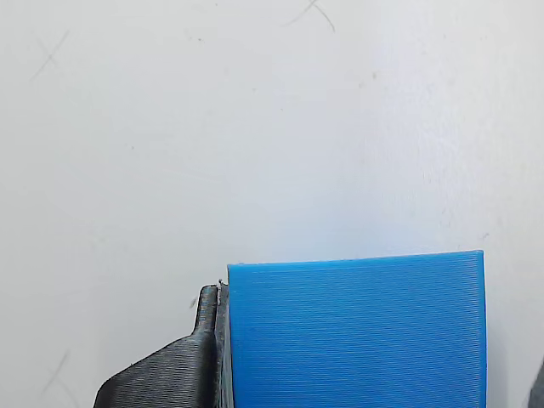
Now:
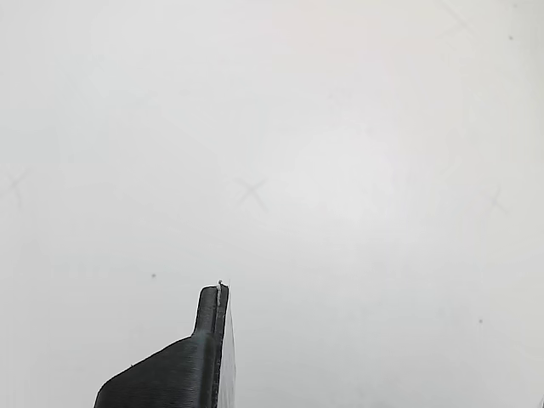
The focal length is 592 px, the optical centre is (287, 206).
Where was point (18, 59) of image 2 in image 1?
out of view
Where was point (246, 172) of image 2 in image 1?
out of view
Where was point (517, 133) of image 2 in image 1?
out of view
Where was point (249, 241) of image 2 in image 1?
out of view
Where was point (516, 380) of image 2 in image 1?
out of view
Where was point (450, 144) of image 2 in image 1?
out of view
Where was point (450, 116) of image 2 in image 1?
out of view
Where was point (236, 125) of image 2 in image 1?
out of view
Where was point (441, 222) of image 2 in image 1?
out of view
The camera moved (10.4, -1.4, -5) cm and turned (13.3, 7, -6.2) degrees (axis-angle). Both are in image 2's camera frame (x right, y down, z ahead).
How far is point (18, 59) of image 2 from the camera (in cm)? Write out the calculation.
In image 1: out of view, so can't triangulate
Depth ≈ 25.1 cm
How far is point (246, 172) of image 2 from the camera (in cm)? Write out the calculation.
In image 1: out of view, so can't triangulate
Depth ≈ 23.9 cm
